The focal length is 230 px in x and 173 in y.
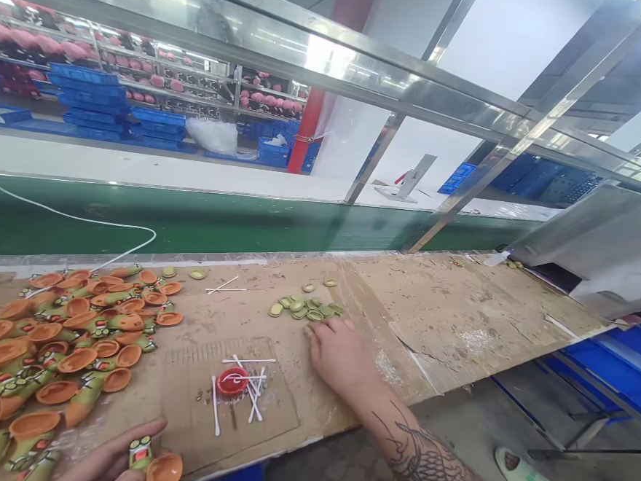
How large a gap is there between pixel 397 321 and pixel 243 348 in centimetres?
31.9

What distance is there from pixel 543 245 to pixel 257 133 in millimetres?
5010

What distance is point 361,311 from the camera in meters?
0.481

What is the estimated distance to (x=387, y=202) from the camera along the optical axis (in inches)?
48.54

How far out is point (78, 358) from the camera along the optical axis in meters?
0.253

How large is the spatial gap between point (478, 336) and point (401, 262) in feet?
0.946

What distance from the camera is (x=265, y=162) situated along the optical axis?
129.45 inches

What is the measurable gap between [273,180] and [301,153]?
79.6 centimetres

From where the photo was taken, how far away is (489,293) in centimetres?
70.6

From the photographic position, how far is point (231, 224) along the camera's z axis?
26.44 inches

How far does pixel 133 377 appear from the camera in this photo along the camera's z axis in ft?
0.901

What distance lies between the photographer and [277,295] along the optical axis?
0.451 meters

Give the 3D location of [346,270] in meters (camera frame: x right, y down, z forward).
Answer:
(0.065, 0.104, 0.589)

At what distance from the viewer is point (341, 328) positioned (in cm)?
35.0

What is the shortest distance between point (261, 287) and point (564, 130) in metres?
10.554

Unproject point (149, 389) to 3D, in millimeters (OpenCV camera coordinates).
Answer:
(-221, 255, 265)

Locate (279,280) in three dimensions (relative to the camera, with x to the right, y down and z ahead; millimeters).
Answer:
(-91, 118, 494)

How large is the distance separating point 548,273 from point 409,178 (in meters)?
0.810
